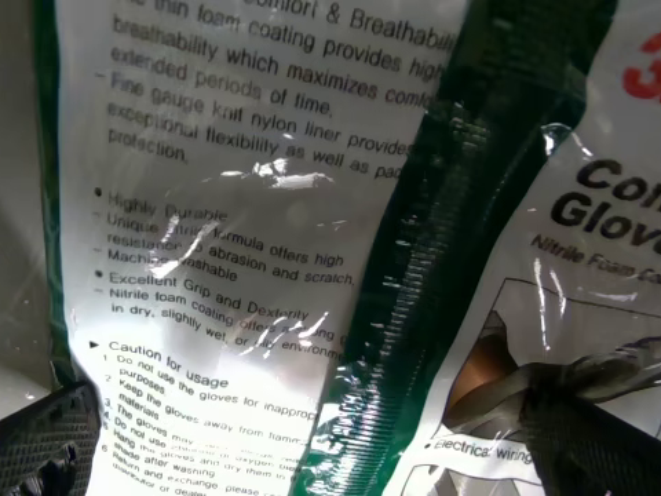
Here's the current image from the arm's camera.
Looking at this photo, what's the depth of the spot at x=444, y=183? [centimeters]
Estimated at 6.8 centimeters.
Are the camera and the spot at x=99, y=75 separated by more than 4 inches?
no
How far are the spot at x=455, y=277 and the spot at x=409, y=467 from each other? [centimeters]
Looks like 4.8 centimeters.
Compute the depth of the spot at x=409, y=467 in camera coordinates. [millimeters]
Its depth is about 98 millimeters.
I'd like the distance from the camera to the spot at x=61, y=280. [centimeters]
Approximately 7.6 centimeters.
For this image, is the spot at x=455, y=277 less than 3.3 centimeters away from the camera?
no
